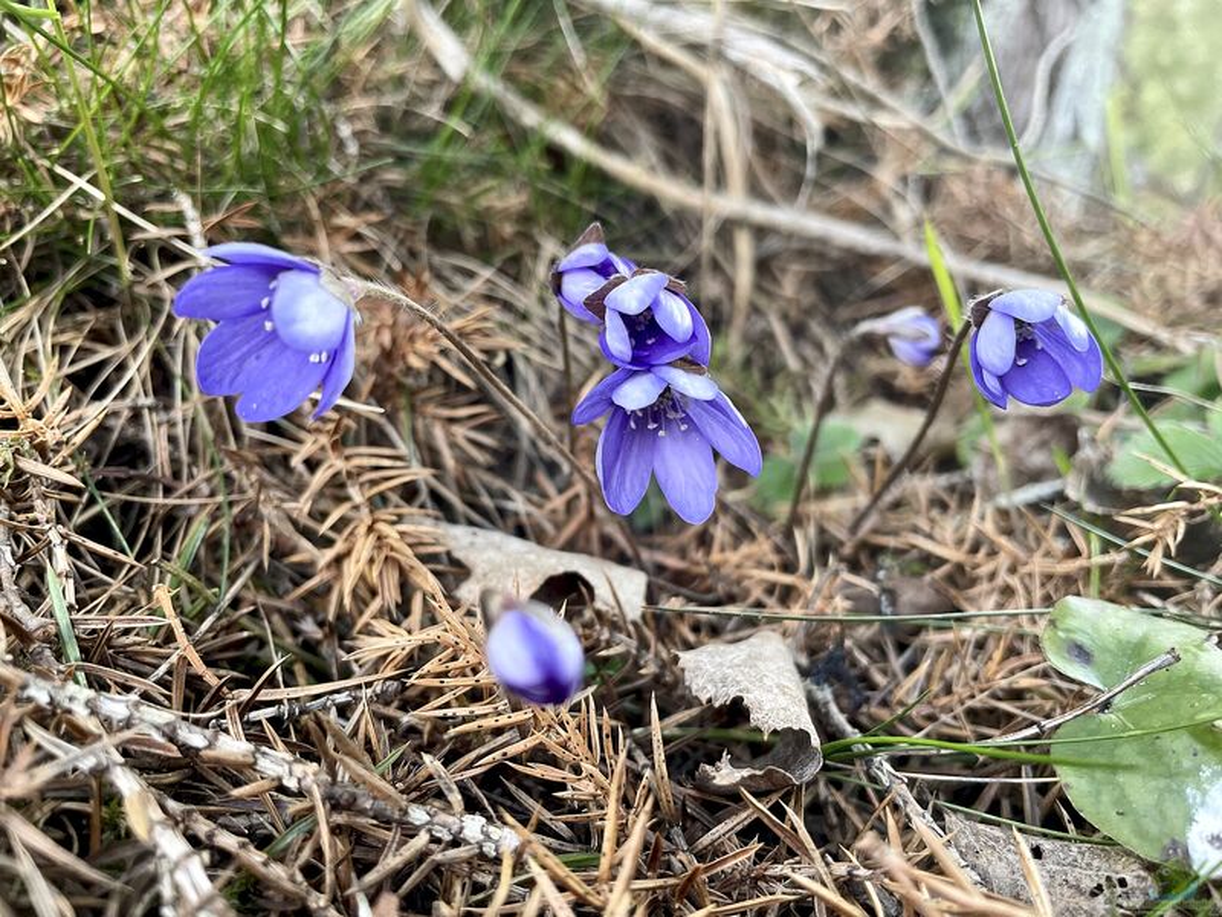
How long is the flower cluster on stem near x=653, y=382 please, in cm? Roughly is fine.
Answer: 5 cm
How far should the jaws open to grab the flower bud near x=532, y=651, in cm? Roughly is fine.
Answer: 1 cm
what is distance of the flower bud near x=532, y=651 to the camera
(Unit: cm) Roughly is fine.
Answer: 17 cm
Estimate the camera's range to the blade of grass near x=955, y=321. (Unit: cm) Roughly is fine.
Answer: 25 cm
